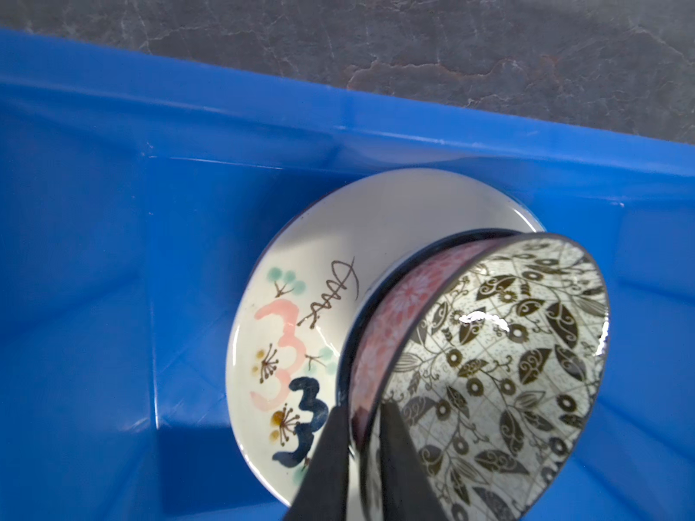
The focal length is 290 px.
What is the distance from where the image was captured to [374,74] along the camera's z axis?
0.586 feet

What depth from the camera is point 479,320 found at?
0.14 meters

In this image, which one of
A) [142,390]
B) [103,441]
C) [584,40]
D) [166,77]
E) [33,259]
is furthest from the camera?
[584,40]

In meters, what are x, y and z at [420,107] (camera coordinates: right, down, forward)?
(0.023, -0.045, 0.091)

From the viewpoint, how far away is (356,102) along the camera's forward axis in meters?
0.09

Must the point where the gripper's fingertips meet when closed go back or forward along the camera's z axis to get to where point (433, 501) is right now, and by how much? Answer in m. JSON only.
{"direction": "back", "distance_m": 0.036}

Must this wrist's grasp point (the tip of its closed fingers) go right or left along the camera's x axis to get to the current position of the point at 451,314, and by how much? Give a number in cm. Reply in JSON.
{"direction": "right", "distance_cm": 4.7}

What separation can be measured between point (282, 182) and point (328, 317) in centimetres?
7.8

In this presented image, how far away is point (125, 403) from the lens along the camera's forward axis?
0.503 feet

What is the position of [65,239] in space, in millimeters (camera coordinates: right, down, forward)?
(-102, -7, 110)

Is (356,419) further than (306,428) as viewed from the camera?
No

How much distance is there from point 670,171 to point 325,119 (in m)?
0.14

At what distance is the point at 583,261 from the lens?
0.341 feet

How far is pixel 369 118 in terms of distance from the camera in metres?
0.09

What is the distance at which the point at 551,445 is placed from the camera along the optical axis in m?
0.13

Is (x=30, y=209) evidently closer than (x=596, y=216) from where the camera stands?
Yes

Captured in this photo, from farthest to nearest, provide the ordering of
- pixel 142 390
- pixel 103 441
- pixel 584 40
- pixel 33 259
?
pixel 584 40 → pixel 142 390 → pixel 103 441 → pixel 33 259

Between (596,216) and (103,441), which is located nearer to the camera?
(103,441)

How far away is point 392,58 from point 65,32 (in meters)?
0.17

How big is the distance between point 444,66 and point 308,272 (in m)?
0.15

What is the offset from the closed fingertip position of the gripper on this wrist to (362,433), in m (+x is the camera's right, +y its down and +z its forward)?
(0.001, -0.007, -0.018)

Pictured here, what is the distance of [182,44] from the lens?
159 mm

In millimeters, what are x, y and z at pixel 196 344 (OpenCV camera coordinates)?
(-91, 48, 182)

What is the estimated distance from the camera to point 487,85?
0.19m

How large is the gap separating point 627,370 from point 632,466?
67 millimetres

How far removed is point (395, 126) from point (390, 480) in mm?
88

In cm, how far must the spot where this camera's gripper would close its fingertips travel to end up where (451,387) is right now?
7.1
